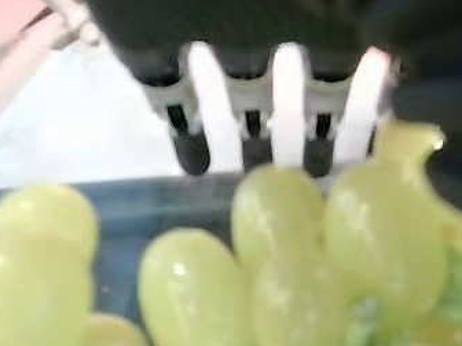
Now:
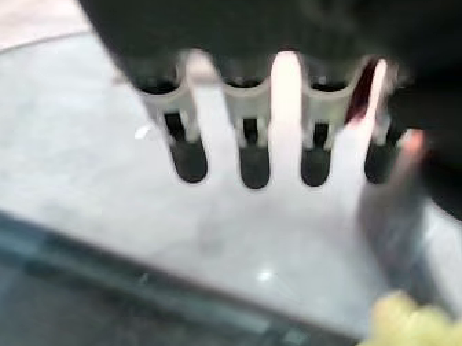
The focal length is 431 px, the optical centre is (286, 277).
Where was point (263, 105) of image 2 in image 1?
moved
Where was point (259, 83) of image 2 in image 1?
on the gripper
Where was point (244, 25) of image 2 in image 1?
on the gripper
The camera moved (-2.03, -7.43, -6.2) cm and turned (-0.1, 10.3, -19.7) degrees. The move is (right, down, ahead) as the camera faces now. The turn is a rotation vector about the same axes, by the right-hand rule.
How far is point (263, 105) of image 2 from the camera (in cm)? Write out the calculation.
Match in image 1: it moved, so can't triangulate
Depth ~ 13.2 cm
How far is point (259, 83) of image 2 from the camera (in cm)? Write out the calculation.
Match in image 1: it moves with the camera, so can't triangulate
Depth ~ 11.6 cm
